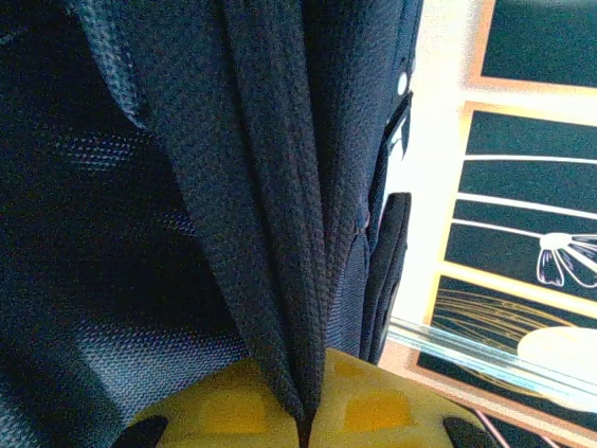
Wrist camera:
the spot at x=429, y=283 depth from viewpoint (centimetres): 78
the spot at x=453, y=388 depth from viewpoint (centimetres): 86
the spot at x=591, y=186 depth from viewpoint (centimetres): 49
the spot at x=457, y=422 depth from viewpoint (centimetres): 6
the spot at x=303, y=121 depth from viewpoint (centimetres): 7
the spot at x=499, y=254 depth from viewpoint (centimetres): 64
